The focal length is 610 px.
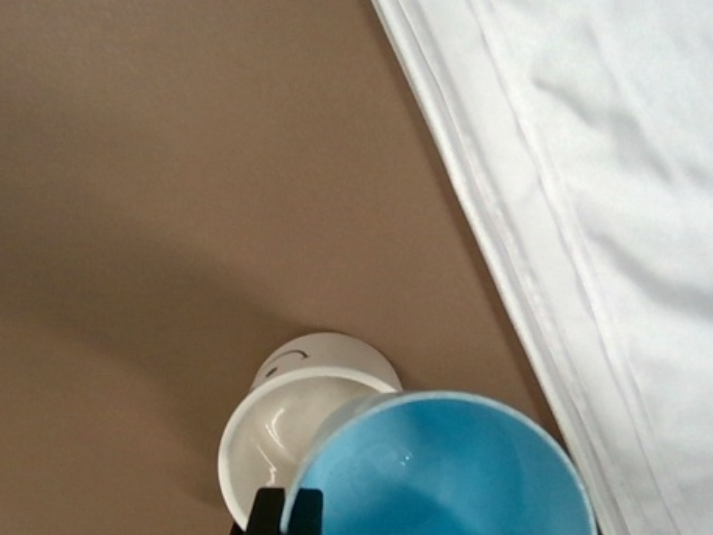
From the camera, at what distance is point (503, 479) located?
0.185 metres

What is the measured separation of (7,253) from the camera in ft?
0.960

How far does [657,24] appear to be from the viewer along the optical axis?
282 millimetres

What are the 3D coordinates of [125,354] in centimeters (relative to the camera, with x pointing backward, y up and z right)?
(-30.1, -4.5, -11.8)

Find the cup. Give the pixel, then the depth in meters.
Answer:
[446, 501], 0.203 meters

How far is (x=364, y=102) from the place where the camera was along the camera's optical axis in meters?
0.284

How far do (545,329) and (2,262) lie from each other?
0.891ft

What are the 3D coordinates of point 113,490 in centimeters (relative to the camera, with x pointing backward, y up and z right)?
(-30.9, -12.0, -13.1)

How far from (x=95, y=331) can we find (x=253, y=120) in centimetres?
13.2

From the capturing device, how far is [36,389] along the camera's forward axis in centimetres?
30.1

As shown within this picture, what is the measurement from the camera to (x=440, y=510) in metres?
0.202

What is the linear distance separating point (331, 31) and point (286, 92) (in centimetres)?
3.3

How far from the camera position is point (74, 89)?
0.282 metres

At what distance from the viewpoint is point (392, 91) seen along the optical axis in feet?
0.927

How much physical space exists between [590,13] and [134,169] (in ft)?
0.719

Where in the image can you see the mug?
(292, 428)
